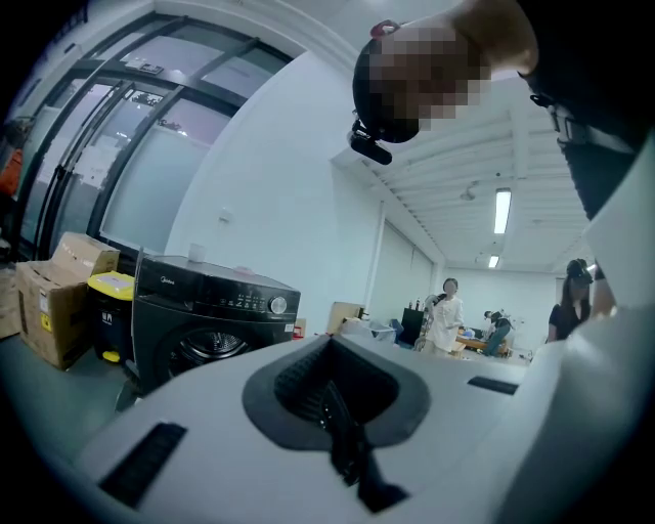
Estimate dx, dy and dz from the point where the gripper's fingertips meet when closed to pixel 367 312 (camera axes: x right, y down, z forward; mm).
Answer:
(553, 668, 1949)

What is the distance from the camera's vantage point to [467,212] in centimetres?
205.1

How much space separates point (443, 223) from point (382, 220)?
1.552 meters

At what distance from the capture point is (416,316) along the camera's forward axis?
2401 mm

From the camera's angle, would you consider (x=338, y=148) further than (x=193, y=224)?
Yes

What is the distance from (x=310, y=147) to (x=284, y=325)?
5.784ft

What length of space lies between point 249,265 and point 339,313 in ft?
3.740

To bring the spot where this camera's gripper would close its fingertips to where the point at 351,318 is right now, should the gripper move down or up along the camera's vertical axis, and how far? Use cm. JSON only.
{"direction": "down", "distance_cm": 67.4}

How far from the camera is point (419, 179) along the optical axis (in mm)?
1828

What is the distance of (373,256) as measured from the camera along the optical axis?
2.191 m

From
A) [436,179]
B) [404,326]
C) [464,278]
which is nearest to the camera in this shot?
[436,179]

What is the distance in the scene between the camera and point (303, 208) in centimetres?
147.8

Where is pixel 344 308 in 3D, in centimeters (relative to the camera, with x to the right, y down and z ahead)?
(20.2, 57.8, 182.3)

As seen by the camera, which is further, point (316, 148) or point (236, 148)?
point (316, 148)

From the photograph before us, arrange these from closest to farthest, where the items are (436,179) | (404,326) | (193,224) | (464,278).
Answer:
(193,224) → (436,179) → (404,326) → (464,278)

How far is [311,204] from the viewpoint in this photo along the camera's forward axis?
1.533 m

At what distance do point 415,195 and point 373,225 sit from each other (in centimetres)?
92.1

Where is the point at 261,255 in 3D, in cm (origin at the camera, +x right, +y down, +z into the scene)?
(-56.4, -4.9, 125.5)

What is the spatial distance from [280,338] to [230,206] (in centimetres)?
108.0

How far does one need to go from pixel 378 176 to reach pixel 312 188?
1.145 metres

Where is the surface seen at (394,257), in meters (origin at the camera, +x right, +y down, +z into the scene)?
(1.284, -0.071, 2.833)

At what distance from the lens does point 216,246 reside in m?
1.034

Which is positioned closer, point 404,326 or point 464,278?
point 404,326

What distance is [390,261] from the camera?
2.740 m

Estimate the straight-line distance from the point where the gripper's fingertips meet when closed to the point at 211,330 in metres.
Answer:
0.510

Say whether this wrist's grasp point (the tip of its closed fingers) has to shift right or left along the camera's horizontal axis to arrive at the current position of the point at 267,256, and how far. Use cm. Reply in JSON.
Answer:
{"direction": "left", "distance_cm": 53.0}

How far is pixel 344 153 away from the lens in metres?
1.497
